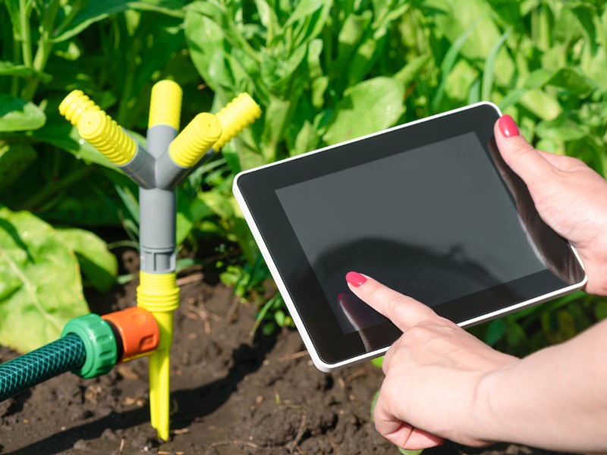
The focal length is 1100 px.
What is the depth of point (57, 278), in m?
0.84
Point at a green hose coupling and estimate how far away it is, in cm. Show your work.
Location: (94, 344)
Endpoints: (84, 315), (103, 374)
Apparent size = √((103 - 84)² + (374 - 315)²) = 62 px
True size ≈ 4.0 cm
Depth = focal length · true size / apparent size = 1100 · 4.0 / 62 = 71.0 cm
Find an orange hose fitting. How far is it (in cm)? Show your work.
Location: (135, 331)
Endpoints: (124, 309), (146, 353)
Apparent size = √((146 - 124)² + (353 - 309)²) = 49 px
True size ≈ 3.3 cm
Depth = focal length · true size / apparent size = 1100 · 3.3 / 49 = 74.1 cm
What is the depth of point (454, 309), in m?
0.71
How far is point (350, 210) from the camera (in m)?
0.72
